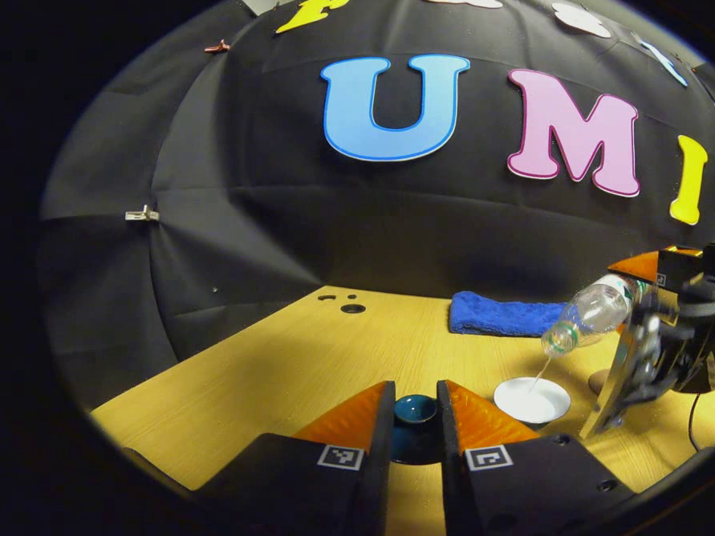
Compute the depth of the lid at (414, 412) in camera coordinates.
11.0 centimetres
Order the surface at (409, 265) and the surface at (302, 377) by distance to the camera: which is closest?
the surface at (302, 377)
depth from camera for the surface at (407, 335)
41.5 centimetres
Is the surface at (452, 254) less than 100 centimetres away from where the picture was taken?
yes
For the surface at (591, 242) and the surface at (229, 123), whose distance to the camera is larger?
the surface at (229, 123)
What's the z-distance of the surface at (297, 327) from the camera?
45.0 centimetres
Between the surface at (591, 242) and the lid at (414, 412), how far is it?
54.8 centimetres
